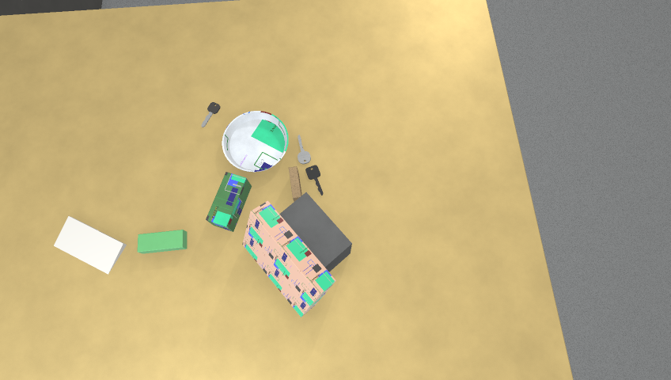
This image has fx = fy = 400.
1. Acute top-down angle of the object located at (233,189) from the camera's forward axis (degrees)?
~19 deg.
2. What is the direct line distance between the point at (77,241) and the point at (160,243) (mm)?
~145 mm.
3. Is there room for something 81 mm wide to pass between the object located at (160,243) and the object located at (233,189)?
No.
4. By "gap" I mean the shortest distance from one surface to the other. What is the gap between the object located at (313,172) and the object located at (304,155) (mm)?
~9 mm.
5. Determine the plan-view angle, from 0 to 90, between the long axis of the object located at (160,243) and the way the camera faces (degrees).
~85 deg.
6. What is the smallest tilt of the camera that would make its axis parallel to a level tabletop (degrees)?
~72 deg.
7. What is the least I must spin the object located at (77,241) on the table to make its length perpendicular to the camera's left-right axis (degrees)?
~63 deg.
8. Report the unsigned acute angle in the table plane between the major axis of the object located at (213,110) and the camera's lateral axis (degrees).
~65 deg.
